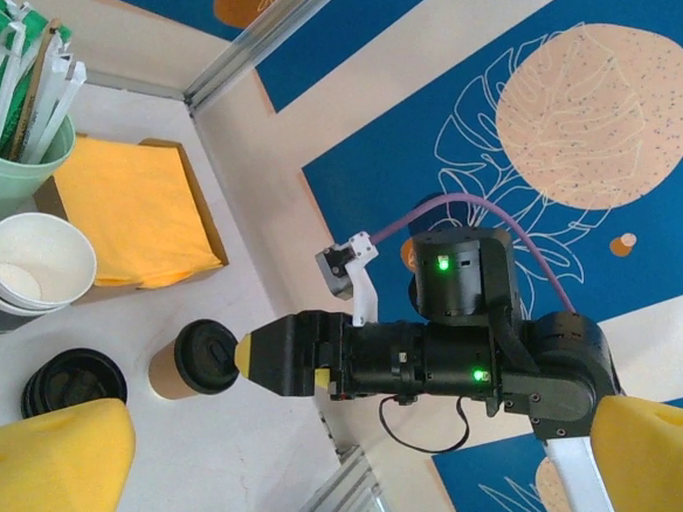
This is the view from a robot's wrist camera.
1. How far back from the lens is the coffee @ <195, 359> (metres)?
0.518
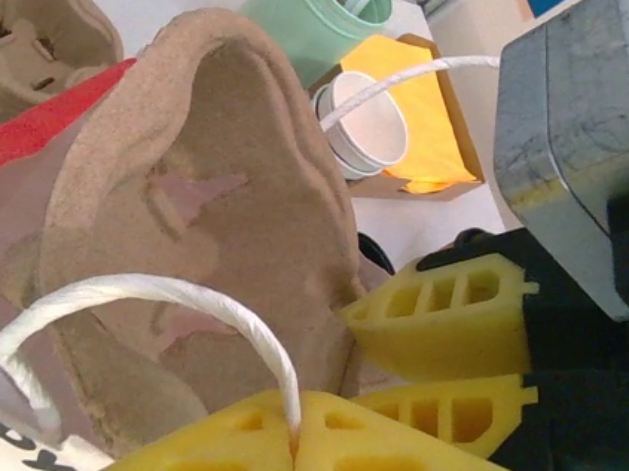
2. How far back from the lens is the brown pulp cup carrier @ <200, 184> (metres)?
0.167
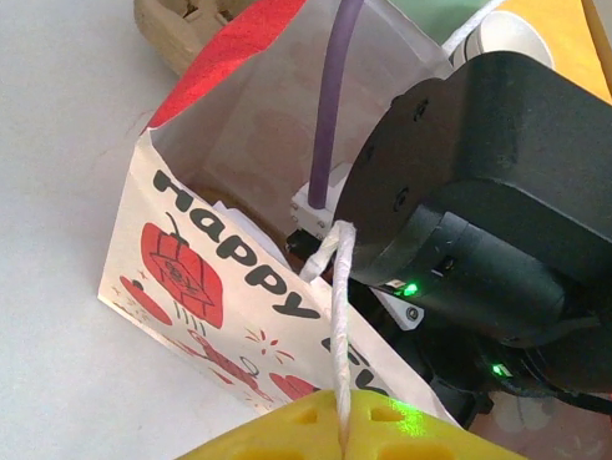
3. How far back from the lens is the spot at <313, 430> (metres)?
0.075
